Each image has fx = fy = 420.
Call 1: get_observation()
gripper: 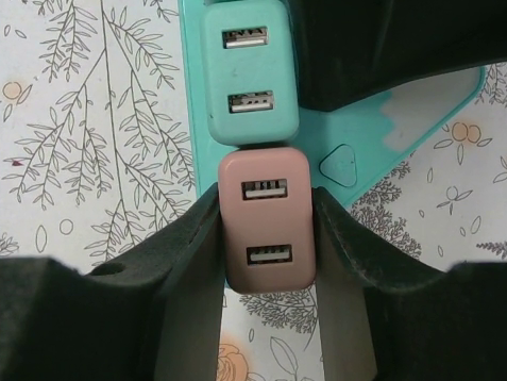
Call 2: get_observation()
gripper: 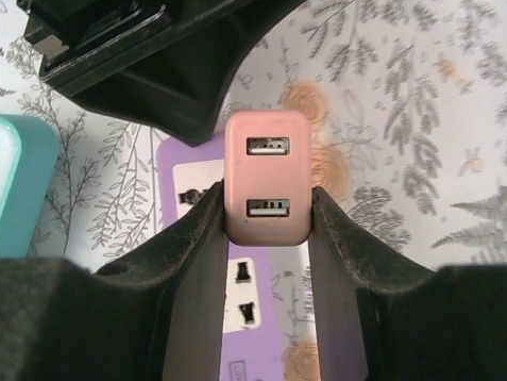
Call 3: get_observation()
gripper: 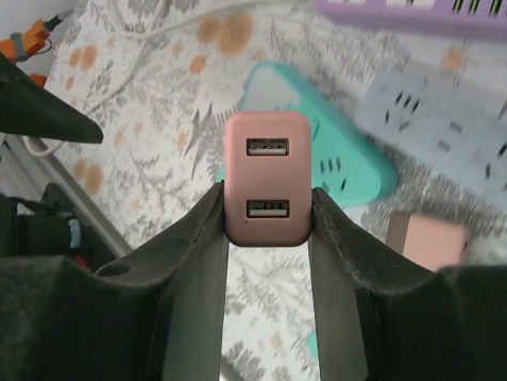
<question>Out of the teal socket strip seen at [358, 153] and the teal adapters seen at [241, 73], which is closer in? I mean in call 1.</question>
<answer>the teal adapters</answer>
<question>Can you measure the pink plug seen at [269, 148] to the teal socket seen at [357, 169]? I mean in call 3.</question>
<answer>161 millimetres</answer>
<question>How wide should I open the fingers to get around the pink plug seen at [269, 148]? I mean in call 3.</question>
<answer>25 millimetres</answer>
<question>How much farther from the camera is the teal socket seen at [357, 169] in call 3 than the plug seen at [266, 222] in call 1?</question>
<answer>158 millimetres</answer>
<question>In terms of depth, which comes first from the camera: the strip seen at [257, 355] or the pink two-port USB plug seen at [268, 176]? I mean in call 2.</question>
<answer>the pink two-port USB plug</answer>
